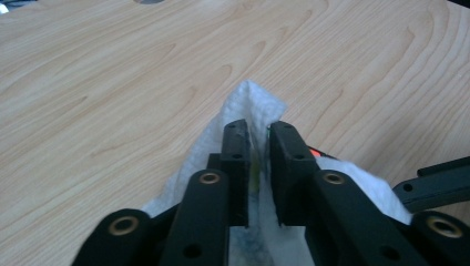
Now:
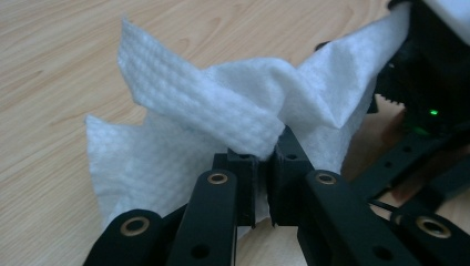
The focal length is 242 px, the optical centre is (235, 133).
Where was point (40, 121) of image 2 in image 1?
[82, 151]
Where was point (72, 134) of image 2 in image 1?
[111, 167]
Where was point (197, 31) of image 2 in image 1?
[241, 56]
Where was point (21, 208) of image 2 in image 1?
[58, 247]
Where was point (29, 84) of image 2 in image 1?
[74, 111]
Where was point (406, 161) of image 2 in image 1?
moved
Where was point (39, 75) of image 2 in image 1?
[84, 101]
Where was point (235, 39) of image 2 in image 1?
[281, 66]
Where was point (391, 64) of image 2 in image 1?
moved
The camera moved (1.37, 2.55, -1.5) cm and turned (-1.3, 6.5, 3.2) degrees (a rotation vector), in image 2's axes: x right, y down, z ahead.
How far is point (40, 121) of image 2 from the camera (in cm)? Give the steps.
In image 1: (82, 151)
Lens distortion: small
Corrected for the turn = (82, 151) rotated by (1.3, -6.5, -3.2) degrees = (42, 157)
Disparity in y = 157 - 121 = 36 px
Pixels from centre = 157 - 133 = 24 px
Depth = (focal length * move down - pixels from centre * move ahead) / disparity = (242 * 2.55 - 24 * (-1.5)) / 36 = (617.1 - (-36)) / 36 = 653.1 / 36 = 18.1 cm
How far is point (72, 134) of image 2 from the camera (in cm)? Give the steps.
In image 1: (111, 167)
Lens distortion: small
Corrected for the turn = (111, 167) rotated by (1.3, -6.5, -3.2) degrees = (77, 172)
Disparity in y = 172 - 134 = 38 px
Pixels from centre = 172 - 133 = 39 px
Depth = (focal length * move down - pixels from centre * move ahead) / disparity = (242 * 2.55 - 39 * (-1.5)) / 38 = (617.1 - (-58.5)) / 38 = 675.6 / 38 = 17.8 cm
